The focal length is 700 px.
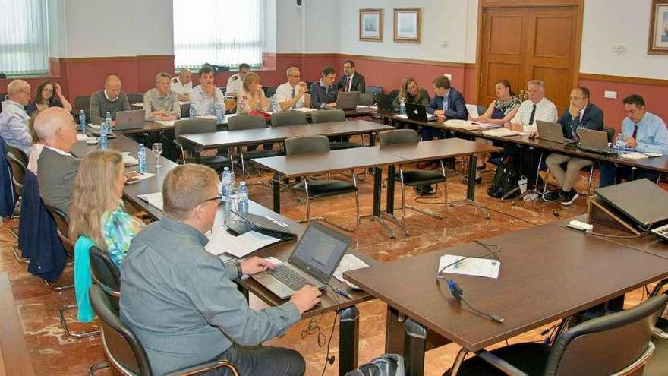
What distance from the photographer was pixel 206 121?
775cm

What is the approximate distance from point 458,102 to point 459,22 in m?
2.43

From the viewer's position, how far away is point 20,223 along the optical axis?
506cm

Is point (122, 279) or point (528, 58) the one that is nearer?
point (122, 279)

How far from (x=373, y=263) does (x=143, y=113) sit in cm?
510

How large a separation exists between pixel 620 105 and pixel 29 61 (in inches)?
340

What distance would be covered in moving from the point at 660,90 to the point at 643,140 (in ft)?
5.05

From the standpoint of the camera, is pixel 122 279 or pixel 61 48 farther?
pixel 61 48

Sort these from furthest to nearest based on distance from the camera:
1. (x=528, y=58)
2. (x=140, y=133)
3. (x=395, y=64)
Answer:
(x=395, y=64) > (x=528, y=58) > (x=140, y=133)

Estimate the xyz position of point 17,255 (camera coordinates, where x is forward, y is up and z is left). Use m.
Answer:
(5.84, -0.56, 2.62)

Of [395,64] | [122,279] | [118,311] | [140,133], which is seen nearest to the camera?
[122,279]

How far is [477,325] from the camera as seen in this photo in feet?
8.98

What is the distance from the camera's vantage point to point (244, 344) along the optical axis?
2703 millimetres

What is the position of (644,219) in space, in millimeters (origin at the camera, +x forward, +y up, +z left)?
(3920, -178, -1727)

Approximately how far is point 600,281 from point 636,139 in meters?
4.37

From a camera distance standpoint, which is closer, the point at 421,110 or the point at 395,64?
the point at 421,110

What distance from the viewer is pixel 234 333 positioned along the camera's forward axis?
2639 millimetres

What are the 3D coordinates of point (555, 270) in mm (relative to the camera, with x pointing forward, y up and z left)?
(3359, -391, -1056)

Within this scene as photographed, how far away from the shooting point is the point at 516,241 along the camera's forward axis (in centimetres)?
377

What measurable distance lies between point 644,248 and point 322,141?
3584mm

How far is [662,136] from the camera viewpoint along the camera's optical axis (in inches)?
273

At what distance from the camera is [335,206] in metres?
7.47

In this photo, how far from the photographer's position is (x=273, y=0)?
13023mm
